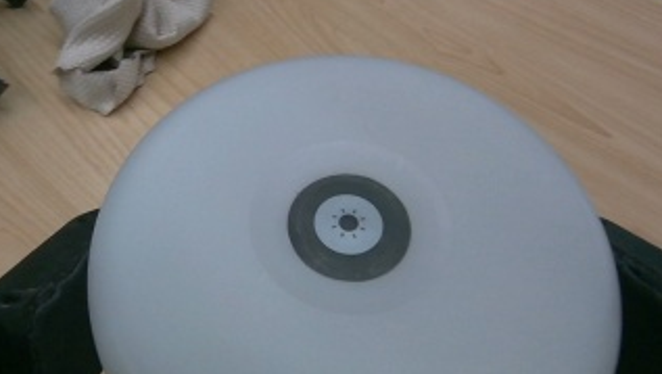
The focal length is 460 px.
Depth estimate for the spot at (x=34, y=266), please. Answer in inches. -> 2.5 in
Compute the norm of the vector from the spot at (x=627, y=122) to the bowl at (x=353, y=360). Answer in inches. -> 11.5 in
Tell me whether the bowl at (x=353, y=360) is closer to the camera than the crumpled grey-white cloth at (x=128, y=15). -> yep
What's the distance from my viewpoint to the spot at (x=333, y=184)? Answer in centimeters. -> 6.9 cm
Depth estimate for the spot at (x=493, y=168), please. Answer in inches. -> 2.9 in
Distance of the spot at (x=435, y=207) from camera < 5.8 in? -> yep
